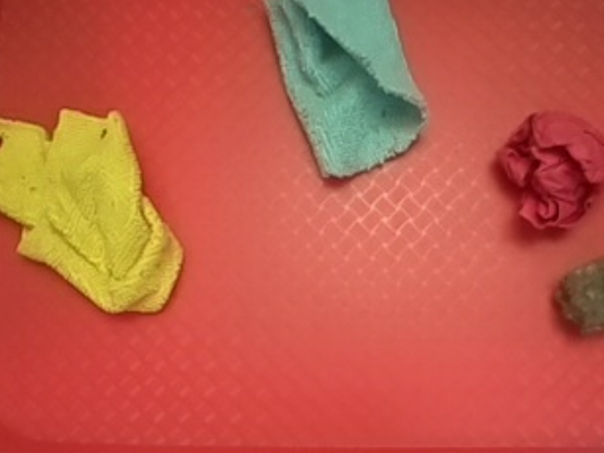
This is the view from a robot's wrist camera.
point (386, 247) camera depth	29 centimeters
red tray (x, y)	(6, 416)
